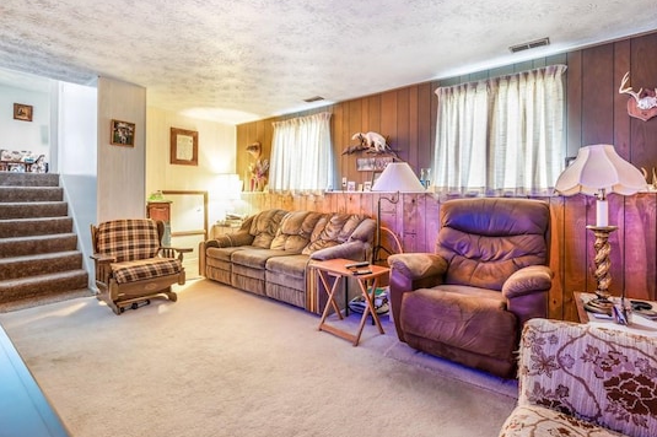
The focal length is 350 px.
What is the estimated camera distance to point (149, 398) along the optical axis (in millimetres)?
2115

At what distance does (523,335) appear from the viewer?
1.42 metres

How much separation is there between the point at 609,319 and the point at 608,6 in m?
2.03

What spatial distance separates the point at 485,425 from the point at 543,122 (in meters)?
2.51

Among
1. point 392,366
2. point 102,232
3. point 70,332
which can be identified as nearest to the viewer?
point 392,366

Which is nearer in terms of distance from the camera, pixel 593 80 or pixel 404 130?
pixel 593 80

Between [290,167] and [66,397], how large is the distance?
3.72 metres

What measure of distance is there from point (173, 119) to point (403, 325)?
4.68 meters

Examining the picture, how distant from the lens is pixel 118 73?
376cm

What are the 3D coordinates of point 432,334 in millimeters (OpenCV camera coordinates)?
(728, 804, 2473)

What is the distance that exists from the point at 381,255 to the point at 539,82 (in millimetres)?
2351

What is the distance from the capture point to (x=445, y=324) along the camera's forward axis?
241cm

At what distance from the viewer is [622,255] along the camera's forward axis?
279cm

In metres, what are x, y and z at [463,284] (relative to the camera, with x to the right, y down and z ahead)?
(1.11, 0.54, 2.91)

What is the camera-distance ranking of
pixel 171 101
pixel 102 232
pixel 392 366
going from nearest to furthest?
pixel 392 366 → pixel 102 232 → pixel 171 101

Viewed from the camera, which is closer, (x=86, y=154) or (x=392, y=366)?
(x=392, y=366)

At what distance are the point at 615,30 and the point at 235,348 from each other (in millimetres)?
3808

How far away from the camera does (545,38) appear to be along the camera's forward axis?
2.75 metres

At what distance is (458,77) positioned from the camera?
360cm

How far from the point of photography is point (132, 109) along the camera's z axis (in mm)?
4216

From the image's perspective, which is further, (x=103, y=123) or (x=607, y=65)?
(x=103, y=123)

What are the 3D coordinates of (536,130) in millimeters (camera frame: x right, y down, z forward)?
(1858, -789, 3102)

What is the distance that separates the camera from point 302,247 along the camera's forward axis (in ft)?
14.7
